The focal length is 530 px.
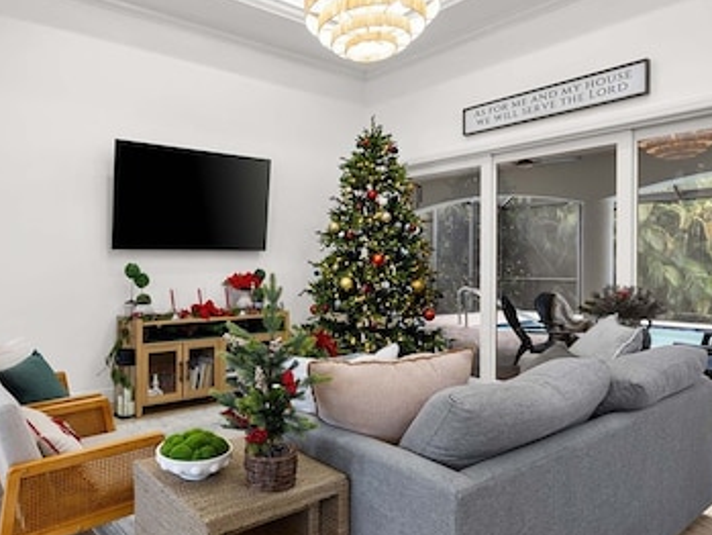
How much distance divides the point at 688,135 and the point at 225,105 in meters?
3.47

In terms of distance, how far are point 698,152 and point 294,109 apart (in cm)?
315

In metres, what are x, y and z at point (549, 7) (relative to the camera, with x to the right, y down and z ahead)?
(1.44, -2.06, 4.63)

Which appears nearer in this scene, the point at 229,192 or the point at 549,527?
the point at 549,527

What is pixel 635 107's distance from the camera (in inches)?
168

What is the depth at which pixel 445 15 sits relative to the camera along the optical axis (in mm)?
4681

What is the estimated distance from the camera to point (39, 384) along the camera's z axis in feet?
7.25

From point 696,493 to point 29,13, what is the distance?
15.8 feet

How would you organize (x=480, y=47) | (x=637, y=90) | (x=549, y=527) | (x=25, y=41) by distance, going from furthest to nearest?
1. (x=480, y=47)
2. (x=637, y=90)
3. (x=25, y=41)
4. (x=549, y=527)

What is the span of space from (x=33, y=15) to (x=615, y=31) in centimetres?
426

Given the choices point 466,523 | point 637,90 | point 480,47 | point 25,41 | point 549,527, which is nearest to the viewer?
point 466,523

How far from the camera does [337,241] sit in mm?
4565

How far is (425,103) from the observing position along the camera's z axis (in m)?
5.41

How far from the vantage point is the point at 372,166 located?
4604 millimetres

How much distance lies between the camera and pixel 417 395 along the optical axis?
66.5 inches

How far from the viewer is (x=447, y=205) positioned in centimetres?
547

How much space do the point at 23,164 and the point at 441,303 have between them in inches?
156

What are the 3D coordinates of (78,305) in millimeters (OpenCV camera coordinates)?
(-2160, 294, 3718)

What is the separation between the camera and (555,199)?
4.83 m

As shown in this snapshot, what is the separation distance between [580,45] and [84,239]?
409 cm

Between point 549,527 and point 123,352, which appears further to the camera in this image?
point 123,352

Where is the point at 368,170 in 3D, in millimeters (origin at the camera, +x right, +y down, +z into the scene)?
(44, -819, 4584)

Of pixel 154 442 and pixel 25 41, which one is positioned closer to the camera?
pixel 154 442
